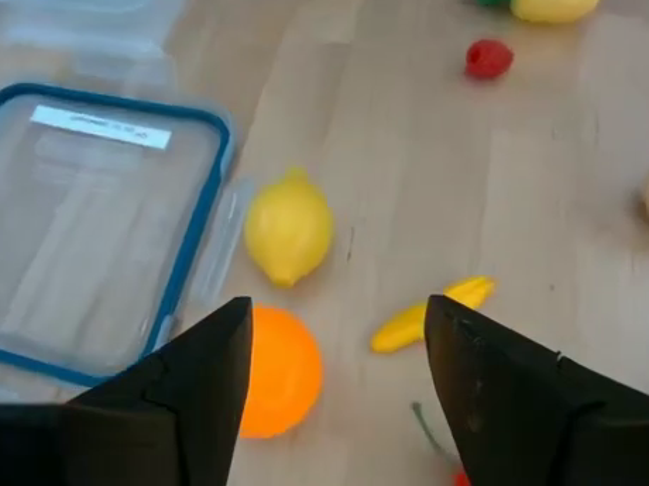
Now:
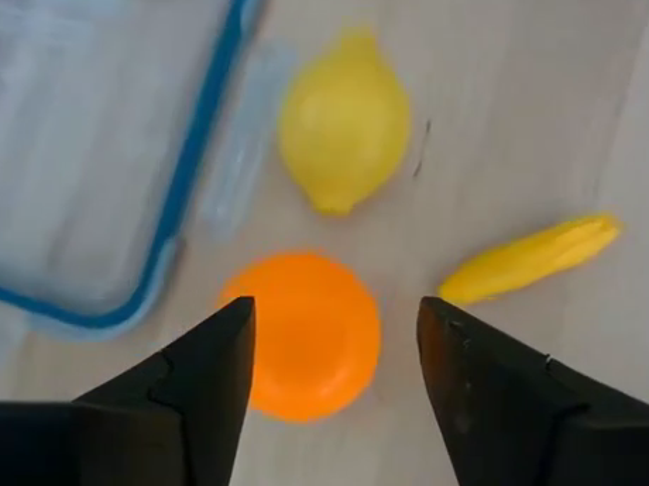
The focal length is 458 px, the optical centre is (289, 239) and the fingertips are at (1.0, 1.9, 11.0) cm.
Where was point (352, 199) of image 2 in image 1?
[296, 274]
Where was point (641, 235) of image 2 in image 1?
[512, 291]
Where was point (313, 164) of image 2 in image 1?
[268, 251]
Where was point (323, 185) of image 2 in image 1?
[274, 262]
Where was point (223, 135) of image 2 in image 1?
[207, 242]
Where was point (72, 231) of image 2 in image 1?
[95, 316]
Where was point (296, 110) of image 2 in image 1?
[256, 219]
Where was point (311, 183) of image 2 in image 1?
[266, 264]
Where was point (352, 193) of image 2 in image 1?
[296, 270]
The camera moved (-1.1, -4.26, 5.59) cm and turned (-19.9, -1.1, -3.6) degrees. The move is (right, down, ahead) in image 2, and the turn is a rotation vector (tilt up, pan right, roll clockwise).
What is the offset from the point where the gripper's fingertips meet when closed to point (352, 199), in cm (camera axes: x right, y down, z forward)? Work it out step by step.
Same point in image 1: (296, 274)
Lens distortion: small
Without the rotation = (296, 274) rotated by (19.9, 1.1, 3.6) degrees = (308, 112)
Parallax in y = 112 - 199 = -87 px
Pixels from centre = 112 - 239 = -127 px
Depth = (focal length * move down - pixels from centre * move ahead) / parallax = (458 * (-4.26) - (-127) * 5.59) / (-87) = (-1951.08 - (-709.93)) / (-87) = -1241.15 / (-87) = 14.3 cm
Right of the camera = (x - centre x) * depth / focal length = (352 - 289) * 14.3 / 458 = 2.0 cm
Down from the camera = (y - centre y) * depth / focal length = (199 - 239) * 14.3 / 458 = -1.2 cm
From the fingertips = (right, down, depth) - fingertips = (2.0, -1.2, 14.3) - (1.0, 1.9, 11.0) = (1.0, -3.1, 3.3) cm
Between the fingers? no
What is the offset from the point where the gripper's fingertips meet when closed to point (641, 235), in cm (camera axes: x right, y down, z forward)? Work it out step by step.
Same point in image 1: (512, 291)
Lens distortion: small
Without the rotation = (512, 291) rotated by (19.9, 1.1, 3.6) degrees = (528, 144)
Parallax in x = 528 - 641 = -113 px
Pixels from centre = 528 - 289 = 239 px
Depth = (focal length * move right - pixels from centre * move ahead) / parallax = (458 * (-1.1) - 239 * 5.59) / (-113) = (-503.8 - 1336.01) / (-113) = -1839.81 / (-113) = 16.3 cm
Right of the camera: about 12.7 cm
Down from the camera: about -0.1 cm
From the fingertips = (right, down, depth) - fingertips = (12.7, -0.1, 16.3) - (1.0, 1.9, 11.0) = (11.7, -2.0, 5.3) cm
Between the fingers? no
